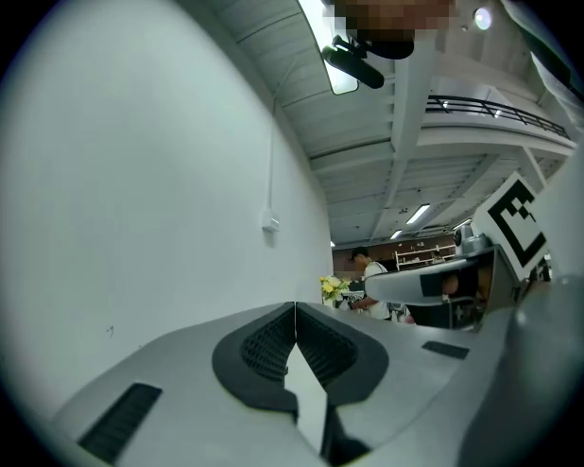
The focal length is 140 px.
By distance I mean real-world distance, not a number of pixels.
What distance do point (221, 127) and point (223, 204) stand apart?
30.9cm

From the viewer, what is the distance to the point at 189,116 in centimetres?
30.8

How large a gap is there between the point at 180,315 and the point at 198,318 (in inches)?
2.01

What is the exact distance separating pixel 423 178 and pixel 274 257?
305.1cm

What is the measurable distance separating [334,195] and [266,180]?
7.512 feet

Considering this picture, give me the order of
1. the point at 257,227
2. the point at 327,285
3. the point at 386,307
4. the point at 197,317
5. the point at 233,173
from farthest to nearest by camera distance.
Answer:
the point at 386,307, the point at 327,285, the point at 257,227, the point at 233,173, the point at 197,317

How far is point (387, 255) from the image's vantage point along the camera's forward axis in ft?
13.03

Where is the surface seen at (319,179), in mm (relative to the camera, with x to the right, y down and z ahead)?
(452, -887, 2219)

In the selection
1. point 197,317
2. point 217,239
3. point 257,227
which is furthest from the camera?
point 257,227

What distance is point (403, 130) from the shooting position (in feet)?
3.28

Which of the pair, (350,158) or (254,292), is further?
(350,158)

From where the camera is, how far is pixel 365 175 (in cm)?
209.4

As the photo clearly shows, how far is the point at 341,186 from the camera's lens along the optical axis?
2.43m

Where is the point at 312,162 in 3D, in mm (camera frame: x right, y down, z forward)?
(267, -946, 1764)

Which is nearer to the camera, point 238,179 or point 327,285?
point 238,179

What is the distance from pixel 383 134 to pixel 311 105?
92.7 centimetres

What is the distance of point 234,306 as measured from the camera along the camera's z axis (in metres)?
0.41

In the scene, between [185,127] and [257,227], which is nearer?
[185,127]

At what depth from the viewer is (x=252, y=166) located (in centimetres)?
60.2

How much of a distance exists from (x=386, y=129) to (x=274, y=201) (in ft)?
5.32

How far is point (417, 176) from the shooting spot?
1.96 meters

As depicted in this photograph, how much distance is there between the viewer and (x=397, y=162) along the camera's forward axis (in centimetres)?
152.0

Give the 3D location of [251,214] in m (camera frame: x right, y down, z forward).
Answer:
(-0.161, -0.078, 0.560)
